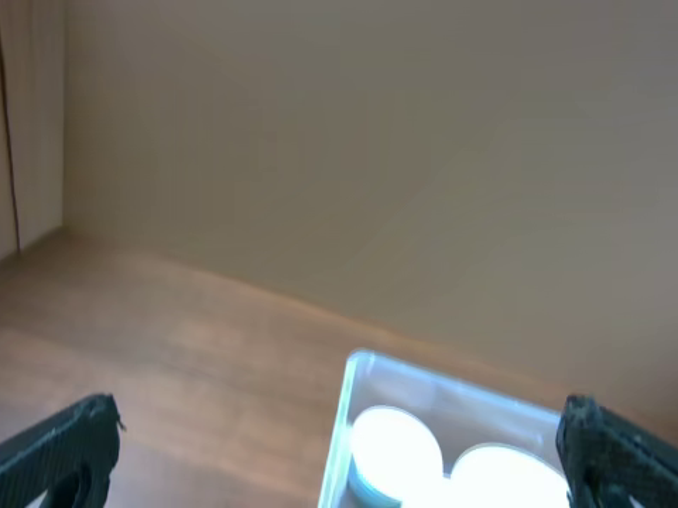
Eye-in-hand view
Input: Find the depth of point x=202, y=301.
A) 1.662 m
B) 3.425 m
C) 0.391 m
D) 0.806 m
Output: D) 0.806 m
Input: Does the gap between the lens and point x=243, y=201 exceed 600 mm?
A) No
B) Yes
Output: B) Yes
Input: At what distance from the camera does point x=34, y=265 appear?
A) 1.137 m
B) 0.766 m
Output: B) 0.766 m
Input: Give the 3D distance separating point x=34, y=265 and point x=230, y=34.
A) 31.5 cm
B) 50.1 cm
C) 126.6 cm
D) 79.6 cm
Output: B) 50.1 cm
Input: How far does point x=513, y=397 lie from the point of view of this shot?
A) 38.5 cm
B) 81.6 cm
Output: B) 81.6 cm
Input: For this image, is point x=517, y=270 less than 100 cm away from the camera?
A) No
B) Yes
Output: B) Yes
